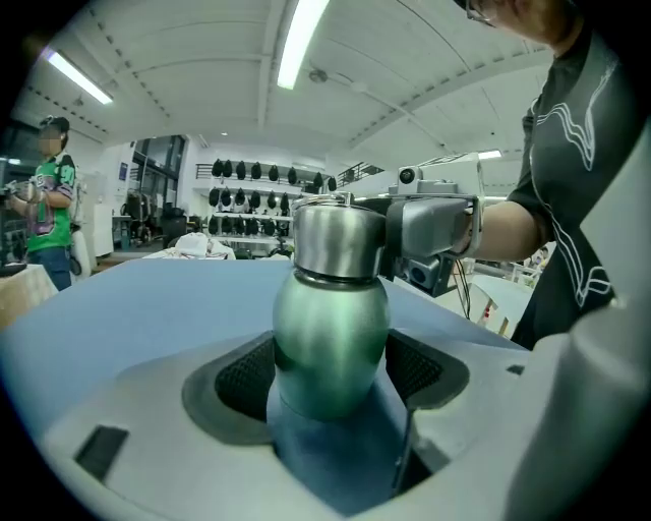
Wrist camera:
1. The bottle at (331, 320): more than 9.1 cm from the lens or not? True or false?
False.
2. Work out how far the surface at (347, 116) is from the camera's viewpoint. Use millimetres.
Approximately 2077 mm.
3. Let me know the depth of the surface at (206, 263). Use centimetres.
Approximately 39.0 cm.
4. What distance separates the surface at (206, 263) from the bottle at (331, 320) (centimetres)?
Approximately 48.6 cm.
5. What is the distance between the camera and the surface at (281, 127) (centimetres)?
Approximately 246.1 cm.
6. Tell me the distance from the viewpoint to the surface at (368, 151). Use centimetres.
Approximately 316.8 cm.
